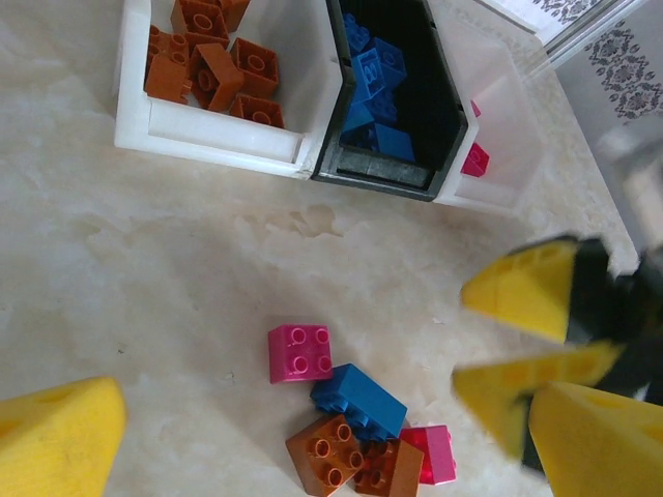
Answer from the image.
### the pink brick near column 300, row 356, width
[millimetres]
Best guess: 36 millimetres.

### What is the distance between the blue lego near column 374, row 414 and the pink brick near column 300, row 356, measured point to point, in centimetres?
Best guess: 5.3 centimetres.

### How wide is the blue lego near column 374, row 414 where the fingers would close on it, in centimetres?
Best guess: 2.6 centimetres.

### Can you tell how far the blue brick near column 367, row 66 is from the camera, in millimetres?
Close to 316 millimetres.

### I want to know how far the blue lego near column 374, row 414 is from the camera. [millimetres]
Maybe 230 millimetres.

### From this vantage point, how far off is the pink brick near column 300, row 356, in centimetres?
The camera is 22.8 centimetres from the pink brick near column 300, row 356.

